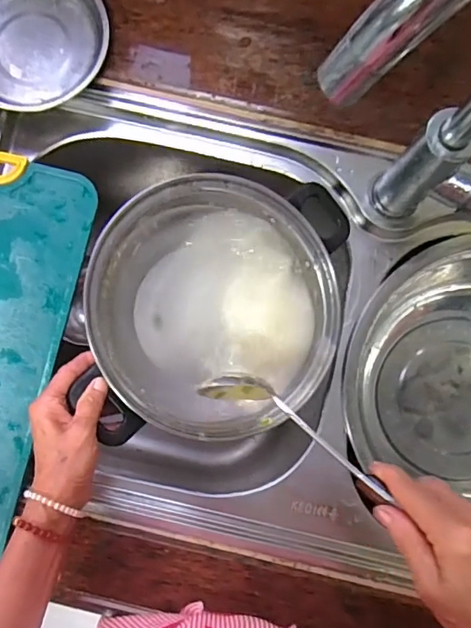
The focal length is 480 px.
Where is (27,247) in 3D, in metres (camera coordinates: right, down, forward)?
(-0.198, -0.062, 0.452)

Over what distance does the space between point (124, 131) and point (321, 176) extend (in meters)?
0.21

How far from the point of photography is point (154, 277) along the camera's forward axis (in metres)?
0.48

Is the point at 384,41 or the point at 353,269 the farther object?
the point at 353,269

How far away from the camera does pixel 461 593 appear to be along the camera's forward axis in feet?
0.87

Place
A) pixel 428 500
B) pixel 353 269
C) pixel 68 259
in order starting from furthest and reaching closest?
1. pixel 353 269
2. pixel 68 259
3. pixel 428 500

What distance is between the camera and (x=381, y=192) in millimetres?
502

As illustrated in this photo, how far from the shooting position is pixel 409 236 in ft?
1.72

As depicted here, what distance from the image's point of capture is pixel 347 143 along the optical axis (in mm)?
513

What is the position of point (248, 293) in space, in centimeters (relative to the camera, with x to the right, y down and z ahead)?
(1.2, -1.8, 50.2)

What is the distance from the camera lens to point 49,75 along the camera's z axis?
19.58 inches

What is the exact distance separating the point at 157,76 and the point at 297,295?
0.26 meters

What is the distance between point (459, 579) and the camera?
26.8 centimetres

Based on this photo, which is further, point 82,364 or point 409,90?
point 409,90

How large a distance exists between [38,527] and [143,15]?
0.48 metres

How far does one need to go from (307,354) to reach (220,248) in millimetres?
137

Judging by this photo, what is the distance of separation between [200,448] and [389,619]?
1.000 feet

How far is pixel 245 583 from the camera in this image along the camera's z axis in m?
0.41

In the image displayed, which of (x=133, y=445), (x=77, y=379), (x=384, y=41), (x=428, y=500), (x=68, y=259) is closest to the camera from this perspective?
(x=384, y=41)

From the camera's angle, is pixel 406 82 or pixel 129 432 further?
pixel 406 82

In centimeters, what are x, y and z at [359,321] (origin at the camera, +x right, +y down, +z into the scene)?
(12.3, 1.0, 49.7)

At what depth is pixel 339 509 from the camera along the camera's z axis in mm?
456

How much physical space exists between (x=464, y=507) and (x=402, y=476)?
0.04 meters
